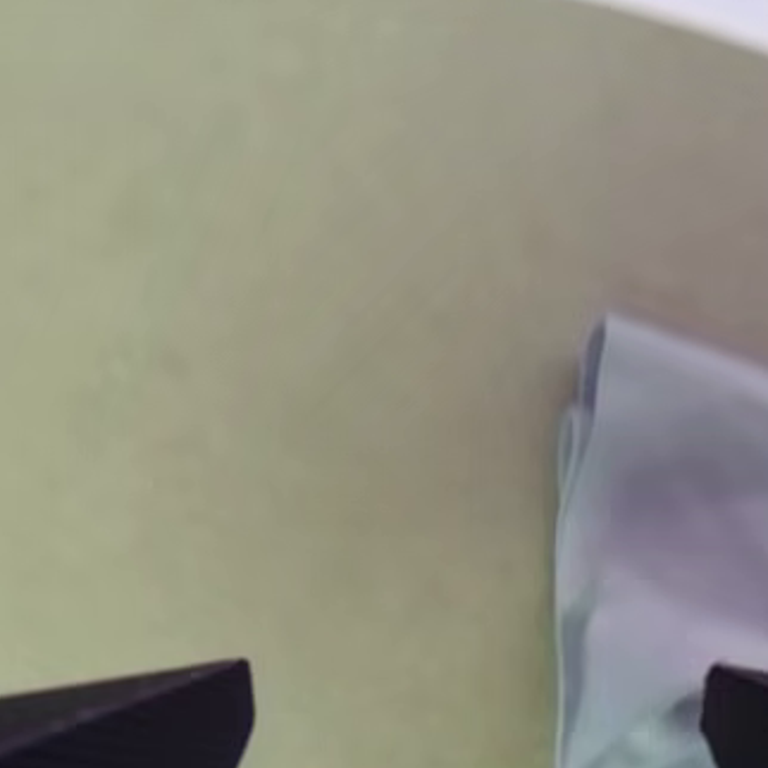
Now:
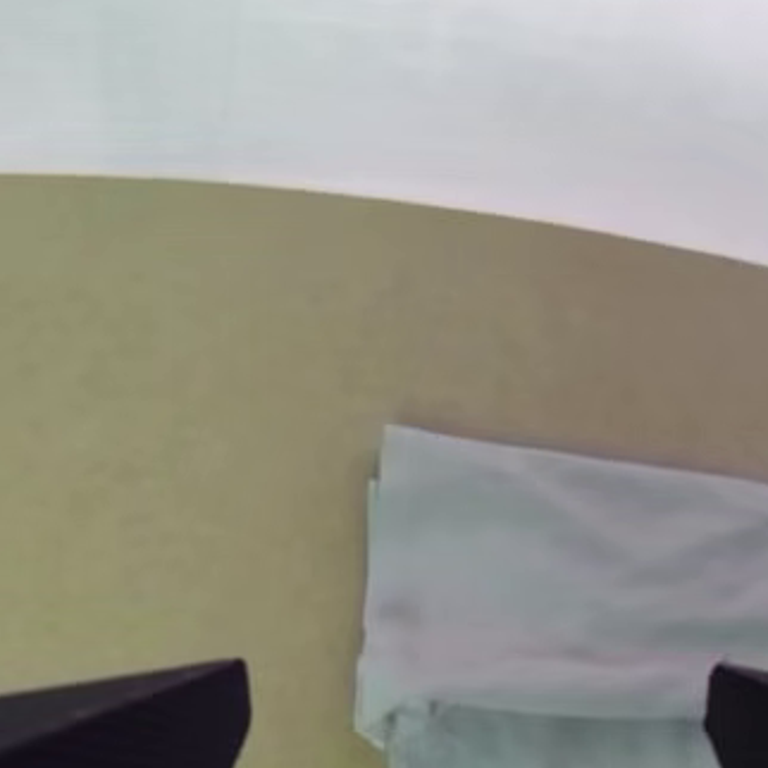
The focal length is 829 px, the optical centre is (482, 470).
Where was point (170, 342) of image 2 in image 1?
[260, 161]
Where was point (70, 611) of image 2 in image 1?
[62, 597]
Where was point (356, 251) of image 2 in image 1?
[549, 58]
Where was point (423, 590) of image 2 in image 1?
[634, 598]
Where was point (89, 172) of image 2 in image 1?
out of view
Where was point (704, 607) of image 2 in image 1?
out of view
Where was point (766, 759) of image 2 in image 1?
on the gripper
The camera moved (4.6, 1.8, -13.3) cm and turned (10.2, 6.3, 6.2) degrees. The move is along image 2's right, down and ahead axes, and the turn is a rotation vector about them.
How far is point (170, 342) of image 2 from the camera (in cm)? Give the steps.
Match in image 1: (260, 161)
Lens distortion: too large to triangulate
Estimated depth ≈ 36.9 cm
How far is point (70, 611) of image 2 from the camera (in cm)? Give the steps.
Match in image 1: (62, 597)
Lens distortion: too large to triangulate
Estimated depth ≈ 29.3 cm
